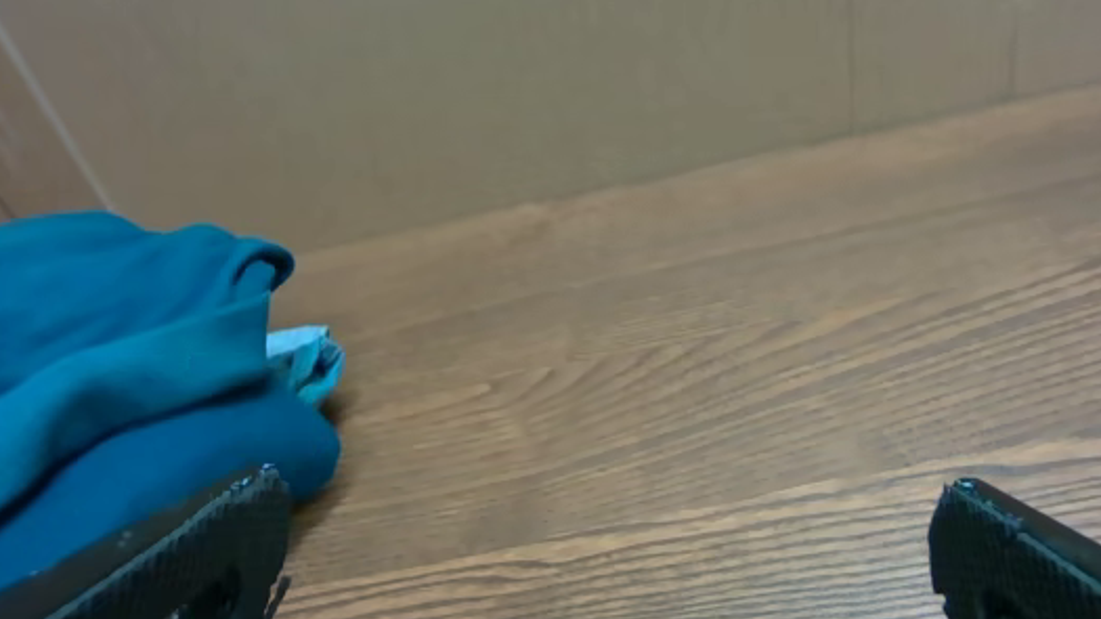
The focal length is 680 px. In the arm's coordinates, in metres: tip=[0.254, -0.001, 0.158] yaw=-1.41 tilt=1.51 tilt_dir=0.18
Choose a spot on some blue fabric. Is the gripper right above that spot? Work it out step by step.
Blue fabric: pixel (114, 395)
Where the gripper would land: below the image
Offset right in the image ≈ -0.209 m
Offset up in the image ≈ 0.133 m
Image right, in the arm's axes = (cos(yaw), sin(yaw)) = (cos(-1.41), sin(-1.41)) = (0.160, -0.987)
Image up, in the arm's axes = (-sin(yaw), cos(yaw)) = (0.987, 0.160)
Move = offset right × image right + offset up × image up = -0.209 × (0.160, -0.987) + 0.133 × (0.987, 0.160) = (0.098, 0.228) m
Target = tip + move = (0.254, -0.001) + (0.098, 0.228) = (0.352, 0.227) m
Distance to move = √(0.098² + 0.228²) = 0.248 m
Lined up (within 0.02 m)? 0.248 ≥ 0.02, so no
